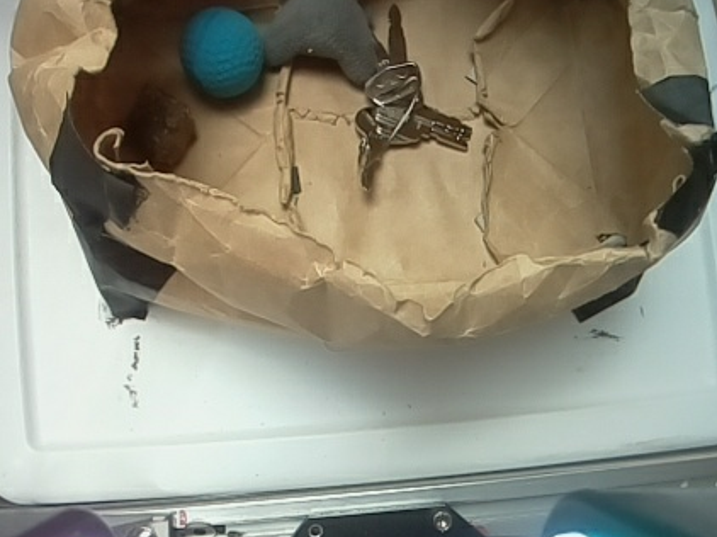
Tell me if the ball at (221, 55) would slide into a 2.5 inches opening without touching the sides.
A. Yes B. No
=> A
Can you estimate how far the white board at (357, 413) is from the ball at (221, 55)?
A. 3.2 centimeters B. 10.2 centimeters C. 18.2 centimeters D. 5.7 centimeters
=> C
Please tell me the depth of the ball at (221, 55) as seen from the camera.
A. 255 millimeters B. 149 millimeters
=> A
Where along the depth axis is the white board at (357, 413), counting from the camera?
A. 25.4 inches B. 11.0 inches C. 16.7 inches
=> B
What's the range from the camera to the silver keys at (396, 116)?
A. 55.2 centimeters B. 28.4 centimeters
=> B
